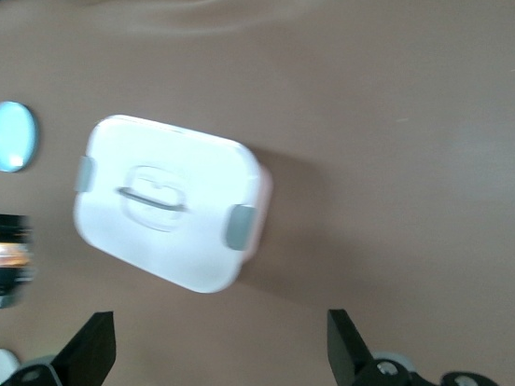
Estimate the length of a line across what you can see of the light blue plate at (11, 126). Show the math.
Real span: about 18.8 cm
Opposite edges: (10, 102), (10, 172)
Span in pixels = 172 - 102 = 70 px
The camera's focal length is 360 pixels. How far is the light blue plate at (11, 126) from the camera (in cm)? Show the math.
Depth = focal length * real span / span in pixels = 360 * 18.8 / 70 = 96.7 cm
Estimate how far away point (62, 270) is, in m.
0.89
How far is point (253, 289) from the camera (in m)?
0.68
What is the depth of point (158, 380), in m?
0.77
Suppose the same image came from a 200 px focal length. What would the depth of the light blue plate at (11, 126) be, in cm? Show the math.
Depth = focal length * real span / span in pixels = 200 * 18.8 / 70 = 53.7 cm
